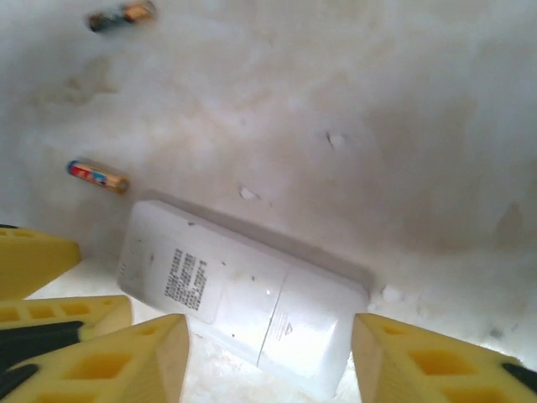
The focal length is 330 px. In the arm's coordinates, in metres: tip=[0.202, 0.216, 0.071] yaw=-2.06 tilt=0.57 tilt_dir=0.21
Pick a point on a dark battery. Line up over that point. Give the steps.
Dark battery: at (129, 13)
Spot straight below the gripper: (316, 283)
Offset right in the picture ≈ -0.105 m
Offset up in the picture ≈ 0.140 m
Picture right, in the arm's axes = (cos(yaw), sin(yaw)) = (cos(-2.06), sin(-2.06)) = (-0.470, -0.883)
Picture up, in the arm's axes = (-sin(yaw), cos(yaw)) = (0.883, -0.470)
Move = offset right × picture right + offset up × picture up = -0.105 × (-0.470, -0.883) + 0.140 × (0.883, -0.470) = (0.173, 0.027) m
New position = tip + move = (0.202, 0.216) + (0.173, 0.027) = (0.375, 0.243) m
Distance to move = √(0.173² + 0.027²) = 0.175 m
Lined up to begin with (within 0.02 m)? 0.175 ≥ 0.02, so no
